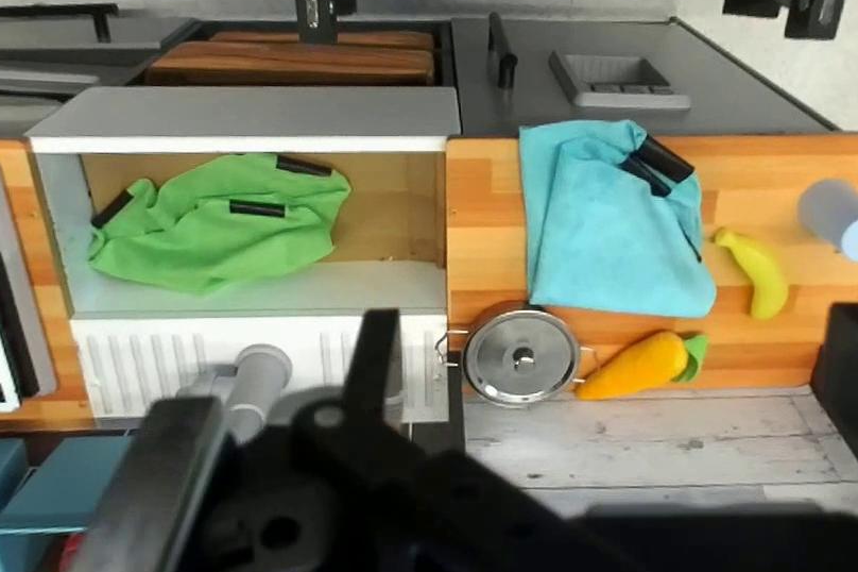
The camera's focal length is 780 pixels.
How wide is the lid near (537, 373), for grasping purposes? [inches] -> Somewhere near 4.1 inches.
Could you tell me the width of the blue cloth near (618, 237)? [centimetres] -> Looks like 14.0 centimetres.
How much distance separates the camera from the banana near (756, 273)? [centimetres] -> About 62.8 centimetres from the camera.
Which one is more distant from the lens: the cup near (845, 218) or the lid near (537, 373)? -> The lid, I'd say.
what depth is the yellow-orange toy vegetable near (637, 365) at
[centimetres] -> 69.3 centimetres.
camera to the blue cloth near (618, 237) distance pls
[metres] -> Roughly 0.626 metres from the viewpoint.
